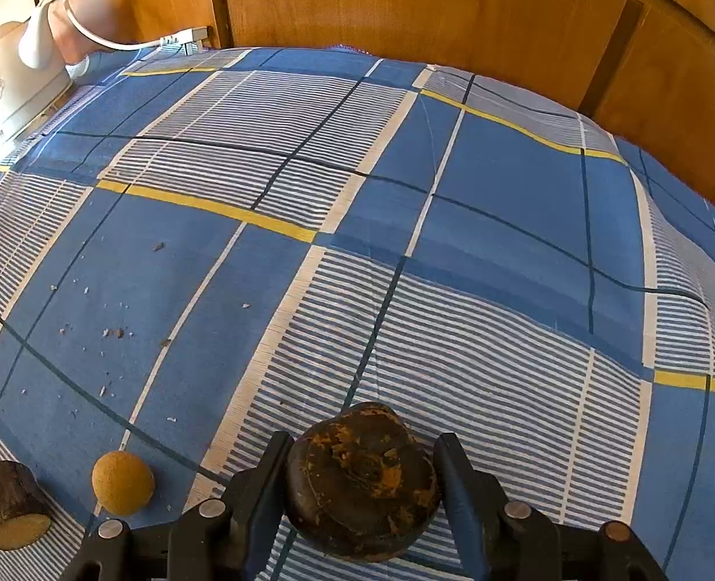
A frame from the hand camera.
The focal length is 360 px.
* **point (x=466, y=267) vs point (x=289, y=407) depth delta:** 32 millimeters.
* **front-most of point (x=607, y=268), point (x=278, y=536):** Point (x=278, y=536).
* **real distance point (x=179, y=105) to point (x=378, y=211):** 195 millimeters.
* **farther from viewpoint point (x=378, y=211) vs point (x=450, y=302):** Point (x=378, y=211).
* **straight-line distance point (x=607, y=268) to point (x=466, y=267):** 86 millimeters.
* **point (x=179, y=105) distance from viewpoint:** 227 millimeters.
